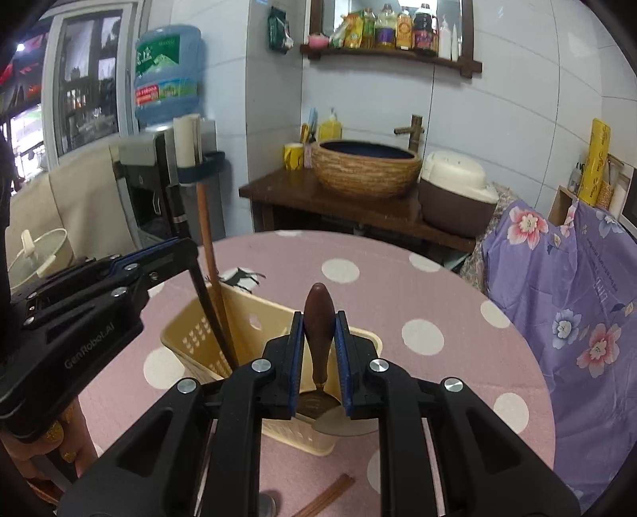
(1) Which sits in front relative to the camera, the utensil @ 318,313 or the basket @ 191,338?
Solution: The utensil.
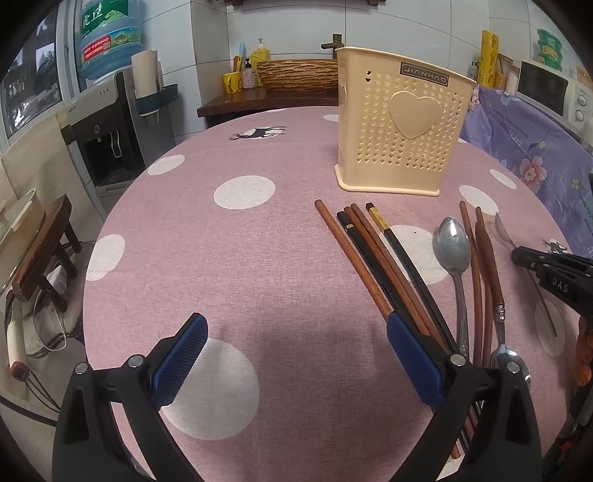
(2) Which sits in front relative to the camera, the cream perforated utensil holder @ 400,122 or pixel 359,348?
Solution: Pixel 359,348.
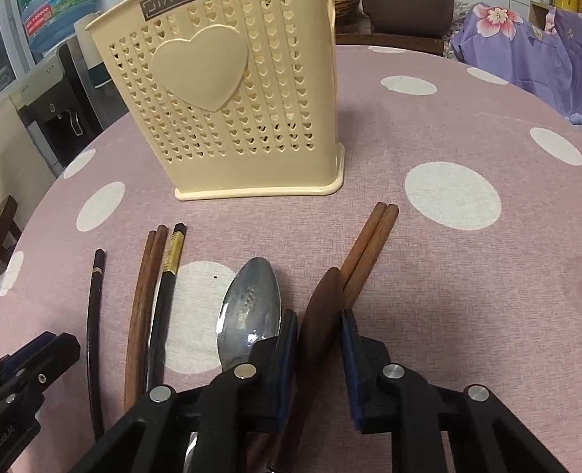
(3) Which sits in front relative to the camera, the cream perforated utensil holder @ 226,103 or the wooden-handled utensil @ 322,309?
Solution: The wooden-handled utensil.
